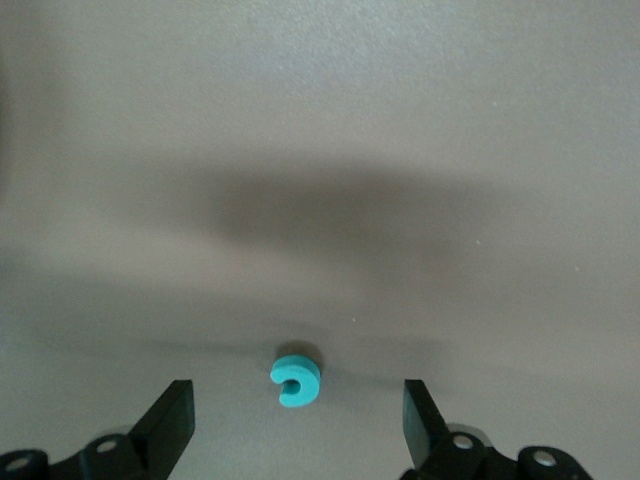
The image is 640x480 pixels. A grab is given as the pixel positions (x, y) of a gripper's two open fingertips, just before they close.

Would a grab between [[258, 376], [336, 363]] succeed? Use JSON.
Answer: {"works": true}

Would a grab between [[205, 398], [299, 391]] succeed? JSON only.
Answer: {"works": false, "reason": "finger_hits_object"}

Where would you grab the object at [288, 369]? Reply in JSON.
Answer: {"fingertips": [[250, 369], [342, 382]]}

